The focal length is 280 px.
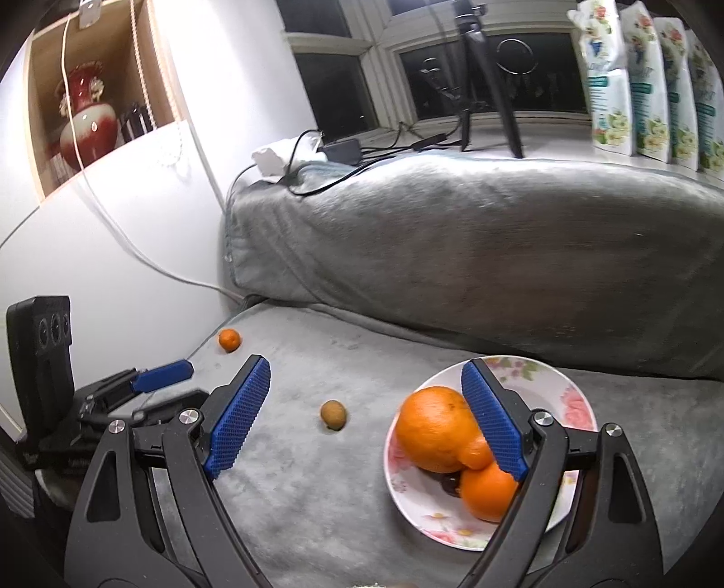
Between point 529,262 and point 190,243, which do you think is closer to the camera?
point 529,262

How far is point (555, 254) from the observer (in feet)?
0.602

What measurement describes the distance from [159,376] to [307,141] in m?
0.350

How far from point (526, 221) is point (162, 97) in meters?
0.601

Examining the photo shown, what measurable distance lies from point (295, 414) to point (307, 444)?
4.5 cm

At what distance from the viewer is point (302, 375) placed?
0.337 metres

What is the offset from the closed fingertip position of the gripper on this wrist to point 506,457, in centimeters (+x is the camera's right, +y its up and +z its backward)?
(4.2, -1.6, 6.5)

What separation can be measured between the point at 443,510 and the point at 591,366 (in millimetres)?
206

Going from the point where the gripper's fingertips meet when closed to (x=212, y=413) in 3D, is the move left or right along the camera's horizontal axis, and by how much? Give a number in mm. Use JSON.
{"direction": "left", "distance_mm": 49}

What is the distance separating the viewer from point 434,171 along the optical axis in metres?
0.224

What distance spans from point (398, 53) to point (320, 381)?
3.511ft

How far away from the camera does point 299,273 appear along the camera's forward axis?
16.77 inches

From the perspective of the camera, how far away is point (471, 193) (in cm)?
20.4

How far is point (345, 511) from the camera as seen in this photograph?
181 millimetres

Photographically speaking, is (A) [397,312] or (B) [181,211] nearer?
(A) [397,312]

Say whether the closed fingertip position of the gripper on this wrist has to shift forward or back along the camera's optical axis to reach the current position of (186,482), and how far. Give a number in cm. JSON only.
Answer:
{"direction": "back", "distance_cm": 8.6}

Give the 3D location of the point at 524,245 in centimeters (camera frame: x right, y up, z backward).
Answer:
(12.8, 3.2, -19.5)

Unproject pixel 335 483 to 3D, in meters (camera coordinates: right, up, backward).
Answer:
(-0.026, -0.182, -0.207)

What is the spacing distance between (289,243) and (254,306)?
0.177 meters

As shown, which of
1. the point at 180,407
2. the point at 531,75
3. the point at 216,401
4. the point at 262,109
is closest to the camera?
the point at 216,401

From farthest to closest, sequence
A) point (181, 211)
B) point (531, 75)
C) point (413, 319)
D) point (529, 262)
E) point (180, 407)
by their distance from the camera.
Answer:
point (531, 75) → point (181, 211) → point (413, 319) → point (529, 262) → point (180, 407)

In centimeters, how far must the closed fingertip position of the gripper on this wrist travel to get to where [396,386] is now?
17.5

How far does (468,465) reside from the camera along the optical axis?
5.43 inches

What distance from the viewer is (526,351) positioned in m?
0.253

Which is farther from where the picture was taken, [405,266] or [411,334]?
[411,334]

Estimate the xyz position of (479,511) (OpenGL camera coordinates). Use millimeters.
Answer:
(76, -148, -125)

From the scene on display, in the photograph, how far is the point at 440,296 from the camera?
0.887ft
